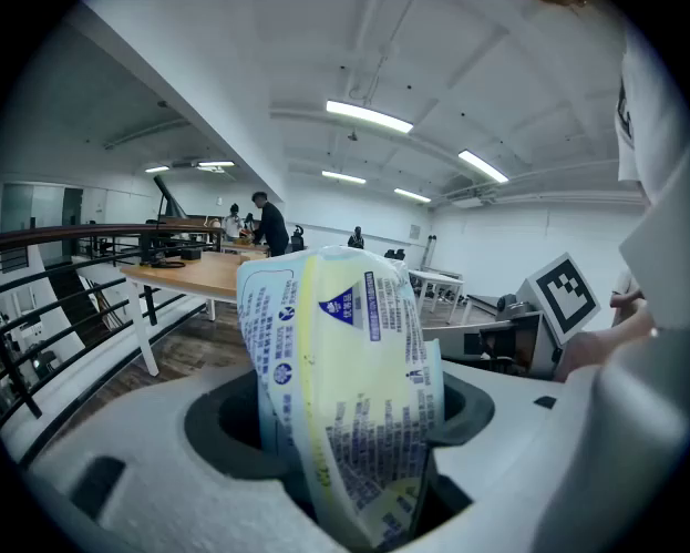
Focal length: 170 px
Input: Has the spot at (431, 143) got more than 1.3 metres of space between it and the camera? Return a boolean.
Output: True
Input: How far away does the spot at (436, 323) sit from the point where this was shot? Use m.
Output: 2.74 metres
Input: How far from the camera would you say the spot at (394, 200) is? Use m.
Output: 6.03 metres
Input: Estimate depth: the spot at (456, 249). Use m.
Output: 5.13 metres
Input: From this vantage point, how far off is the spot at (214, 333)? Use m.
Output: 1.38 metres
